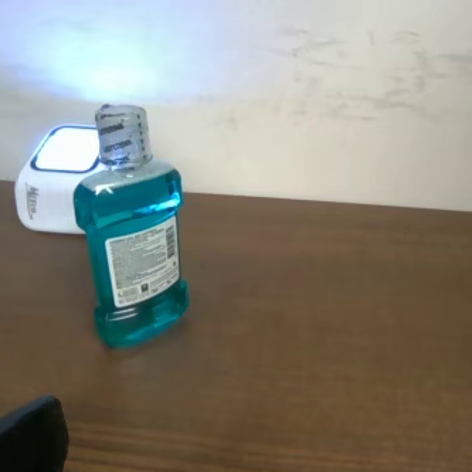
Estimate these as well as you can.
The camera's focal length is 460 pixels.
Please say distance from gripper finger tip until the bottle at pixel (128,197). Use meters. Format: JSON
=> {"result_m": 0.246}
